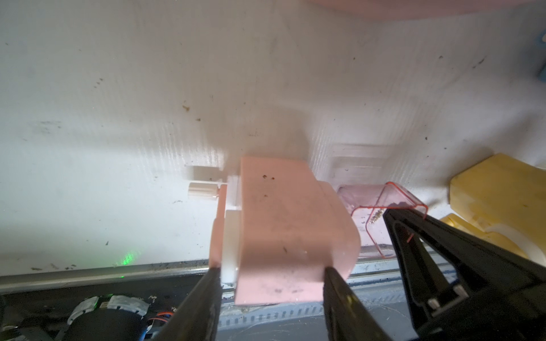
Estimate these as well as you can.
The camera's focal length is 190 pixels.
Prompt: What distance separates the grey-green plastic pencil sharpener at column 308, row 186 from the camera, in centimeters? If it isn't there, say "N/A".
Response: N/A

Prompt: Can you tell if the surface at column 134, row 32 is closer to the camera than the surface at column 324, row 89? True or false?
Response: true

